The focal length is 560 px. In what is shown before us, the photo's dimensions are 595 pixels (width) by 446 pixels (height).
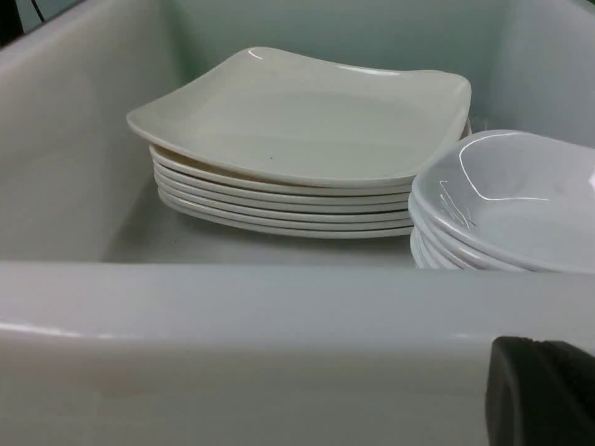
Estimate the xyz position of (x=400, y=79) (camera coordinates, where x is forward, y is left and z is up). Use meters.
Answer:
(0.525, -0.097, 0.135)

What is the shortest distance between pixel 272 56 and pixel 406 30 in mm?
136

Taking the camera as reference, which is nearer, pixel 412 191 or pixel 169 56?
pixel 412 191

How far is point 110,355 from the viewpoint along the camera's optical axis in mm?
137

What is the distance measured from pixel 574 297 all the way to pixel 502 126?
44.6 cm

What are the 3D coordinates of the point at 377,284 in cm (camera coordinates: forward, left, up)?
(14.6, -2.1, -1.6)

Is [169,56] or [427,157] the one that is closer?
[427,157]

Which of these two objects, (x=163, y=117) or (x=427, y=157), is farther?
(x=163, y=117)

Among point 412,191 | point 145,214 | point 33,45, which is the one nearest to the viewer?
point 412,191

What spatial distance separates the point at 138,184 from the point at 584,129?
343 millimetres

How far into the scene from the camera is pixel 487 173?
0.958ft

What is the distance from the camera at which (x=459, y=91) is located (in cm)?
48.2

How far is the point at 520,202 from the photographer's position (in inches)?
11.22

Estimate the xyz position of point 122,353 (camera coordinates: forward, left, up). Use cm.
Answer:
(13.6, 4.2, -3.1)

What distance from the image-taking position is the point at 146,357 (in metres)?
0.136

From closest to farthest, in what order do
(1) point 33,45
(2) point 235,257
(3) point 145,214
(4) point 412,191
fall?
(4) point 412,191, (1) point 33,45, (2) point 235,257, (3) point 145,214

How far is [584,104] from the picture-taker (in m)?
0.391

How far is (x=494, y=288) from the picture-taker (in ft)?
0.471

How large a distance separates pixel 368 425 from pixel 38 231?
10.32 inches

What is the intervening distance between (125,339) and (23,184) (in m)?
0.226

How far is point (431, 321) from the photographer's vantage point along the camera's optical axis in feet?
0.442

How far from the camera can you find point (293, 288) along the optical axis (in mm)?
145

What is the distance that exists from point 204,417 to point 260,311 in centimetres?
3.2
